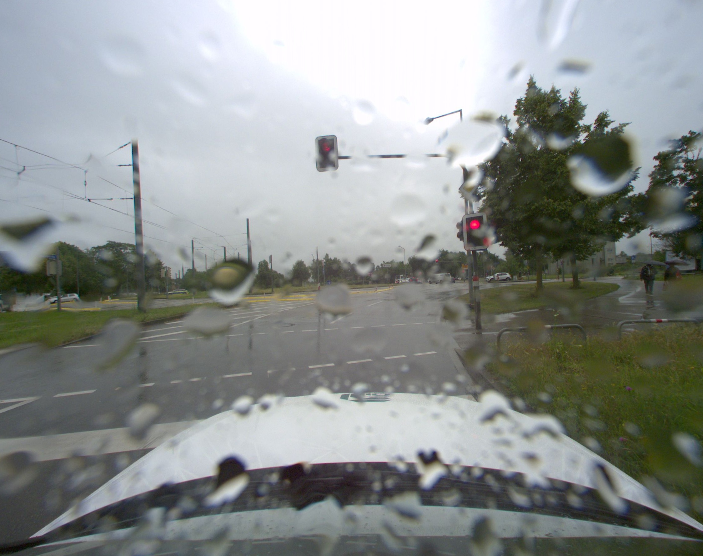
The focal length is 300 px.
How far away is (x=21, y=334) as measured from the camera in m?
10.3

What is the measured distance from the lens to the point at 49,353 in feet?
24.4

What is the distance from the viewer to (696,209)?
1332 inches

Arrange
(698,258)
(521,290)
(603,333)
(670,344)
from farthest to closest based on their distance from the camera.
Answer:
1. (698,258)
2. (521,290)
3. (603,333)
4. (670,344)

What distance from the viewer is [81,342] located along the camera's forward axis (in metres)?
8.27

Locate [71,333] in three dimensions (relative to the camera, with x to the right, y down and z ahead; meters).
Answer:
(-7.93, 1.54, 8.85)

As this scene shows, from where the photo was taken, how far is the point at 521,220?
49.7 ft

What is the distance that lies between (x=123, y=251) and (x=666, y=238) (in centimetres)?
10371

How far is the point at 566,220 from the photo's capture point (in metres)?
14.0

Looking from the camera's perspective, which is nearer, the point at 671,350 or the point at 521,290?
the point at 671,350

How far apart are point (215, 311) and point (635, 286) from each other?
91.5ft

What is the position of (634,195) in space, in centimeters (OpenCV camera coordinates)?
(1897, -547, 1969)

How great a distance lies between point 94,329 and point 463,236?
11.3 metres

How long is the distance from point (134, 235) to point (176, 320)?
5485mm

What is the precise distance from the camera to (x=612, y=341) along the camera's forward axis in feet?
15.4

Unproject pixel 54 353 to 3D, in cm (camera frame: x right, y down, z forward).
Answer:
(-729, 183, 770)

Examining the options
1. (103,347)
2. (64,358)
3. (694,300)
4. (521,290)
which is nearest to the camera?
(103,347)

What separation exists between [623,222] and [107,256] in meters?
93.0

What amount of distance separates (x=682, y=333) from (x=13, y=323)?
78.4ft

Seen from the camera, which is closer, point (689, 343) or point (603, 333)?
point (689, 343)

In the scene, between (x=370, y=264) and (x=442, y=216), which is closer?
(x=442, y=216)

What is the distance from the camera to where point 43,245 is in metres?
56.3

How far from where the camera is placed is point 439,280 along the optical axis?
2267 inches
